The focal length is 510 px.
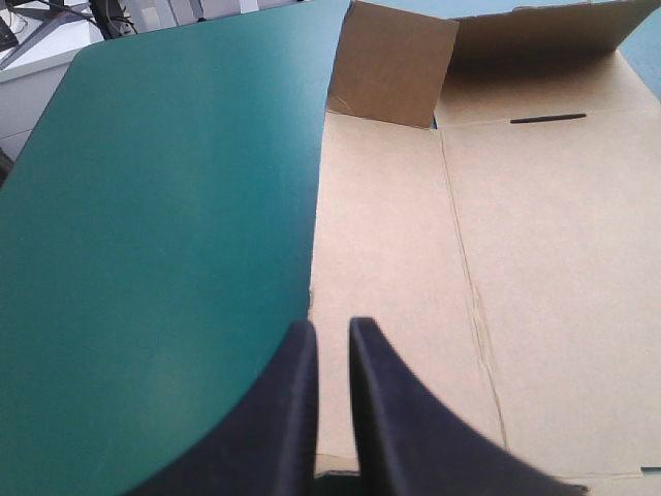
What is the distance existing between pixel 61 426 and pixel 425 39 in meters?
0.35

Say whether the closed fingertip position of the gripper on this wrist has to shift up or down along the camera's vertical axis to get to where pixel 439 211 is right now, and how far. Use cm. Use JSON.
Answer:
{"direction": "up", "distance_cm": 4.0}

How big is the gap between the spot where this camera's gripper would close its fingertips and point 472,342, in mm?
187

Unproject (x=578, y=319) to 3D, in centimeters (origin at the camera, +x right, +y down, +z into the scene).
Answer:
(14.1, 5.4, 28.7)

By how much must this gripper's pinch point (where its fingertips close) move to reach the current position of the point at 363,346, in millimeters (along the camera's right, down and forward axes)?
(6, -7, -20)

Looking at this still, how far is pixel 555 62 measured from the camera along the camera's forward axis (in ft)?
1.57

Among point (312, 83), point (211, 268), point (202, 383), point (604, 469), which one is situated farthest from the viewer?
point (312, 83)

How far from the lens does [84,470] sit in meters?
0.27

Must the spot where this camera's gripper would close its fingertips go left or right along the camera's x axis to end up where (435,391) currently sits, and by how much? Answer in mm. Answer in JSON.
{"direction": "right", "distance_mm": 55}

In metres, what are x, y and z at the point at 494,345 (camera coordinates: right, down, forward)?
(0.092, 0.068, 0.283)

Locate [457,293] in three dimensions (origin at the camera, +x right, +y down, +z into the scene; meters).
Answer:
(0.079, 0.043, 0.311)

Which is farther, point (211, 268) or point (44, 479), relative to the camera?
point (211, 268)

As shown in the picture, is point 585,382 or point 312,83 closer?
point 585,382

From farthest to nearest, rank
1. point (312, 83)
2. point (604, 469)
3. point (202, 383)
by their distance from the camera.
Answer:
point (312, 83), point (202, 383), point (604, 469)

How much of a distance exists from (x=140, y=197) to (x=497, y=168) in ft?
0.95

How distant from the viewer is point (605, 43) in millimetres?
453

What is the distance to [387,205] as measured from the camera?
0.38 meters

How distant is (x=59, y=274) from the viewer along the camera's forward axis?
1.246ft

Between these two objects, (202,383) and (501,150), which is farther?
(501,150)

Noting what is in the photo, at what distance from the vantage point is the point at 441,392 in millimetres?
268

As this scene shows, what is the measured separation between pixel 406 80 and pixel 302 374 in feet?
1.17

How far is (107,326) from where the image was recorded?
1.103 ft

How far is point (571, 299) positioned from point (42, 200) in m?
0.42

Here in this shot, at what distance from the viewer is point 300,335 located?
0.349 feet

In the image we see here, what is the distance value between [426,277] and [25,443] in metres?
0.25

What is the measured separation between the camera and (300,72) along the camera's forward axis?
54.9cm

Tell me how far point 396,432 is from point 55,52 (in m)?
1.37
